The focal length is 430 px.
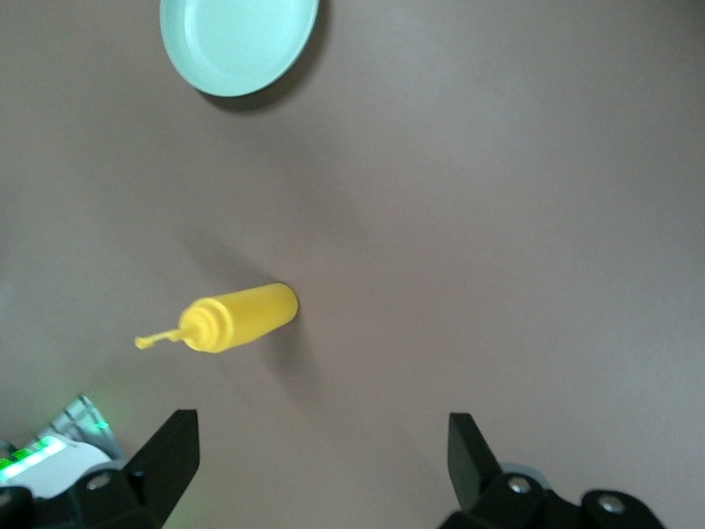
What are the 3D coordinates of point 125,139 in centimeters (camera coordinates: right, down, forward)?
(-30.0, -16.6, 55.1)

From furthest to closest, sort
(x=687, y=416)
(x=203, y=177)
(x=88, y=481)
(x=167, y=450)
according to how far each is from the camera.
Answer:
(x=203, y=177) > (x=687, y=416) > (x=167, y=450) > (x=88, y=481)

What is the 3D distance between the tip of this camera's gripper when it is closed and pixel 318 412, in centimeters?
34.0

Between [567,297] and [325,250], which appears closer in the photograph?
[567,297]

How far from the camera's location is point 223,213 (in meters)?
0.511

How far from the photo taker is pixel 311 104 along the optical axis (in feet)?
1.529

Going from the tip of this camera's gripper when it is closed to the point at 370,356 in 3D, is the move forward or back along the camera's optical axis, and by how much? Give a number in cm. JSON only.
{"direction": "forward", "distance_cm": 29.7}

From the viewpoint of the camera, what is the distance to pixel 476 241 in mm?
420

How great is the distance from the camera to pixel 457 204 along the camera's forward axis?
16.65 inches

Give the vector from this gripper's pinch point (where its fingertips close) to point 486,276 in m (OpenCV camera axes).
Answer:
(0.140, -0.050, 0.255)

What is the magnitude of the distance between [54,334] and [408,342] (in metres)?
0.521

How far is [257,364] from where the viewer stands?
50.8cm

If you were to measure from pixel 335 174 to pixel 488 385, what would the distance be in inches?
10.61

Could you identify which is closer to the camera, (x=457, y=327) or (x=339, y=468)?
(x=457, y=327)

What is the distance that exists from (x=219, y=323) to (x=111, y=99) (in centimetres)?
39.7

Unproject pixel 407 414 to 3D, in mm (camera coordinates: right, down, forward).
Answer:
(55, 157, 451)

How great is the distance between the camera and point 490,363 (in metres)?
0.421

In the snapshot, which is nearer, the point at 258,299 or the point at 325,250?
the point at 258,299

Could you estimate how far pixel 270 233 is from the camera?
492mm

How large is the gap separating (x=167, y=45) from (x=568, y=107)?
0.440 meters

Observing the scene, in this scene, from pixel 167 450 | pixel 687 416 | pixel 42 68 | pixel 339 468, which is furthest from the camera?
pixel 42 68

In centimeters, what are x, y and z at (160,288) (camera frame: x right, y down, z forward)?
(-25.1, 2.8, 54.8)

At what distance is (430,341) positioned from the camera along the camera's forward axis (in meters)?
0.439

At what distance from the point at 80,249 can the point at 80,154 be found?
0.130m

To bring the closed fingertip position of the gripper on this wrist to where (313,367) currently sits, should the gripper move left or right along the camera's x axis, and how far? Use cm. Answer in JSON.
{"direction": "left", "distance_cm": 3.6}

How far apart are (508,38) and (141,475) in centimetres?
44.3

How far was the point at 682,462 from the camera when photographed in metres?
0.376
